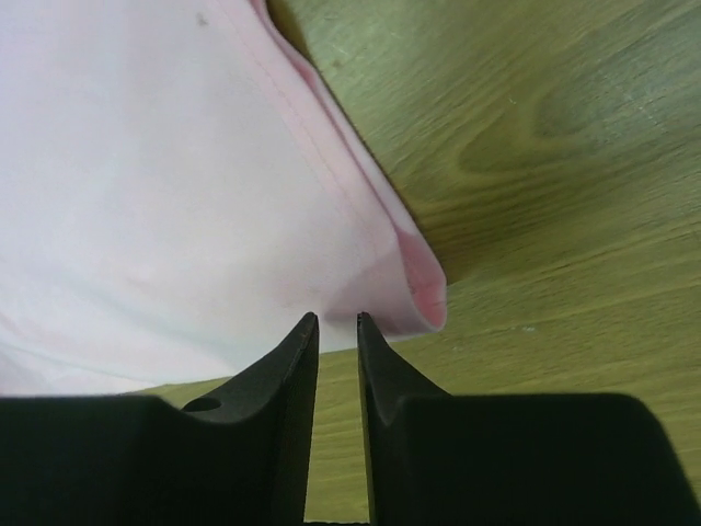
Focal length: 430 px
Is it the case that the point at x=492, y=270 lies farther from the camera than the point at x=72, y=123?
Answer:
Nope
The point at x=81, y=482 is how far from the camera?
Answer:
1.2 in or so.
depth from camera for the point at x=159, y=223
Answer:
Roughly 7.5 in.
